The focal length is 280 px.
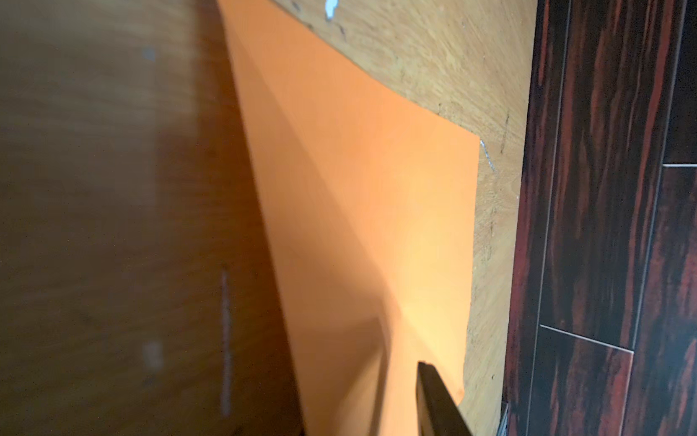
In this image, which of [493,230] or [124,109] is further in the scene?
[493,230]

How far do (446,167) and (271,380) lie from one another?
12.0 centimetres

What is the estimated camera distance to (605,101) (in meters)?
0.323

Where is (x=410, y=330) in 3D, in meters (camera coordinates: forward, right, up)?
(0.129, 0.029, -0.049)

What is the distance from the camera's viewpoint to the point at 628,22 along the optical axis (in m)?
0.301

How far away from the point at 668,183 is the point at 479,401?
1.074 feet

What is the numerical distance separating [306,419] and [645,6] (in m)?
0.502

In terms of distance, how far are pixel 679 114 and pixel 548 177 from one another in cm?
14.3

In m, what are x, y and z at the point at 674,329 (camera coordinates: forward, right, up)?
(0.303, 0.402, -0.129)

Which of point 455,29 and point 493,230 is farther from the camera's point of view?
point 493,230

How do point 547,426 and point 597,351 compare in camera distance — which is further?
point 547,426

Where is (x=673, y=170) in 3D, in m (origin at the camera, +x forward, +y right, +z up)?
(0.290, 0.382, 0.053)

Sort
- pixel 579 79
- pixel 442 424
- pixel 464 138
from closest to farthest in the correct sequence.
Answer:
pixel 442 424, pixel 464 138, pixel 579 79

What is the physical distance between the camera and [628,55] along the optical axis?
305 mm

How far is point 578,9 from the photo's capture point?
1.080ft

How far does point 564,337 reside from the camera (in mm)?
382

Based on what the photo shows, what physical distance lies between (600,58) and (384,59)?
0.403 metres

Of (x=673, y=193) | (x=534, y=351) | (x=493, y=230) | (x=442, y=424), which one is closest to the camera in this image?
(x=442, y=424)

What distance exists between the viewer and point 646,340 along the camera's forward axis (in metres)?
0.322

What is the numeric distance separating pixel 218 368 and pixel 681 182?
1.566 ft

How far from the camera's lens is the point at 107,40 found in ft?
0.147

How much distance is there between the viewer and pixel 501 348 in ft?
1.163

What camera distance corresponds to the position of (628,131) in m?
0.312
